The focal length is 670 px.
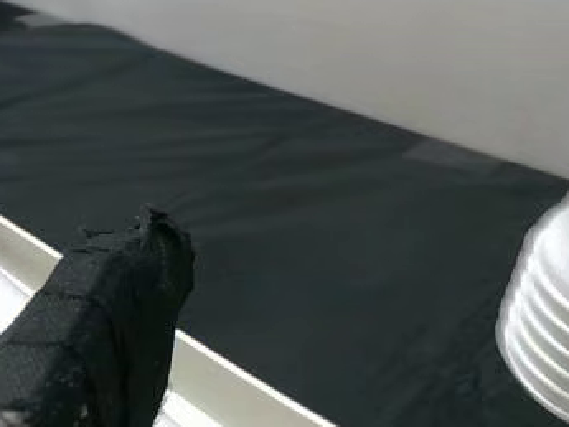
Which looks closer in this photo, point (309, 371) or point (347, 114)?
point (309, 371)

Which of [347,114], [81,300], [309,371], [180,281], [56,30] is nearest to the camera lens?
[81,300]

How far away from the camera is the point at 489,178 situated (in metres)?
0.434

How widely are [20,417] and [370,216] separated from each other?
340 millimetres

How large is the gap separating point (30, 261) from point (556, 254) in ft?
0.732

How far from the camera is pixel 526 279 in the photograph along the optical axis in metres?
0.200

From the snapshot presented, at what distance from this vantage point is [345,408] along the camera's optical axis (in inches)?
10.69

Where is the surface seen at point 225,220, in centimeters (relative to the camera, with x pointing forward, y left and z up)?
(39.2, 3.3, -0.4)

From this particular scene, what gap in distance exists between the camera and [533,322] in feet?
0.639

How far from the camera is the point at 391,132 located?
1.606 feet

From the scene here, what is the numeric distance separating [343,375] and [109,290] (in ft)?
0.726

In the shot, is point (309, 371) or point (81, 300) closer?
point (81, 300)

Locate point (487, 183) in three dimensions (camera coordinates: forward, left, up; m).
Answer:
(0.430, -0.132, 0.019)

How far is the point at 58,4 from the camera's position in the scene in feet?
2.609

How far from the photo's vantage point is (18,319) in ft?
0.250

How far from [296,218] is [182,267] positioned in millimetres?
294

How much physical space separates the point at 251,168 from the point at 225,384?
21.3 cm

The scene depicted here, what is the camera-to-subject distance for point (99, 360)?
0.075 m

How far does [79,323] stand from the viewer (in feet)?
0.240

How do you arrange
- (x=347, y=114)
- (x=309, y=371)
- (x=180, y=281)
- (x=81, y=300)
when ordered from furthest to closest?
(x=347, y=114), (x=309, y=371), (x=180, y=281), (x=81, y=300)

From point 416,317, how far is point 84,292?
258 millimetres

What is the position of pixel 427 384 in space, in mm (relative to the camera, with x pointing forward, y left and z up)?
(281, -60, -71)
